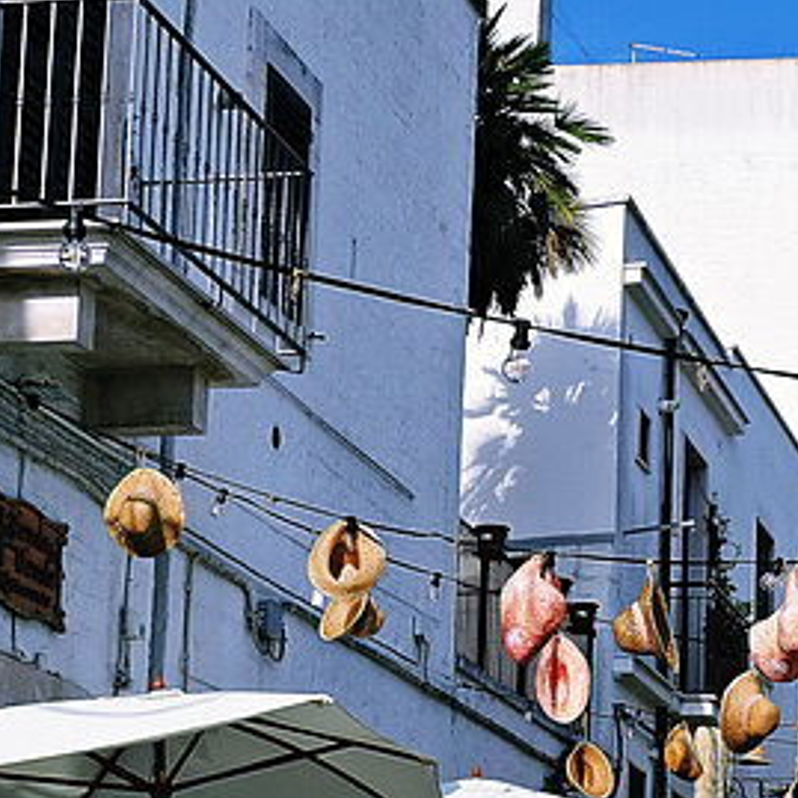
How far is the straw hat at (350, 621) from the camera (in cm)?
1360.9
